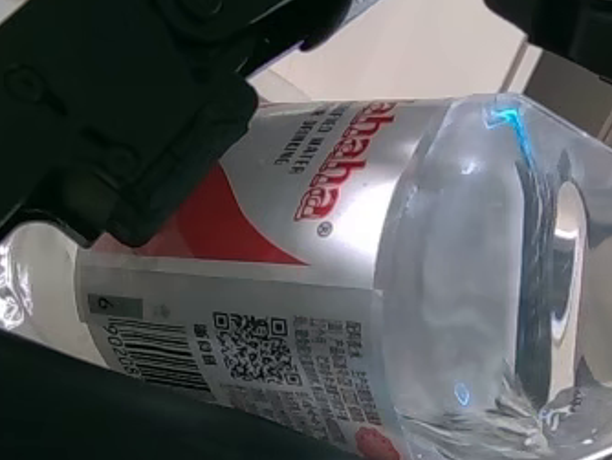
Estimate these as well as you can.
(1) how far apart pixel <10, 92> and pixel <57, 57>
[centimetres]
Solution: 0.6
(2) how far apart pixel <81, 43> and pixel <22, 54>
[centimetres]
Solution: 0.6
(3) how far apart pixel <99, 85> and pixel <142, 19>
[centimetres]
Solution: 0.9
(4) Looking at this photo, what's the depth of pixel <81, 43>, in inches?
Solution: 3.2
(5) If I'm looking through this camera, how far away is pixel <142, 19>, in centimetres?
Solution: 8.4
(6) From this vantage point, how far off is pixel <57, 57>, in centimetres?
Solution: 8.0
